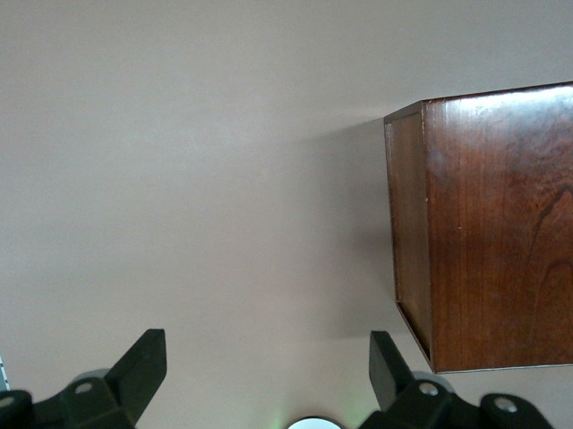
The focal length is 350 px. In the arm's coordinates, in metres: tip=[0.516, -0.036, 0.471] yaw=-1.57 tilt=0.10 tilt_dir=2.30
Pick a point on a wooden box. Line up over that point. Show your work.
Wooden box: pixel (480, 163)
Where the gripper would land: (302, 212)
Error right in the image ≈ 0.212 m
Error up in the image ≈ 0.086 m
Image right, in the arm's axes = (cos(yaw), sin(yaw)) = (cos(-1.57), sin(-1.57)) = (0.001, -1.000)
Image up, in the arm's axes = (-sin(yaw), cos(yaw)) = (1.000, 0.001)
Move = error right × image right + error up × image up = 0.212 × (0.001, -1.000) + 0.086 × (1.000, 0.001) = (0.086, -0.212) m
Goal = tip + move = (0.516, -0.036) + (0.086, -0.212) = (0.602, -0.248) m
Length of the move = √(0.086² + (-0.212)²) = 0.229 m
Lined up before moving (within 0.02 m)? 0.229 ≥ 0.02, so no
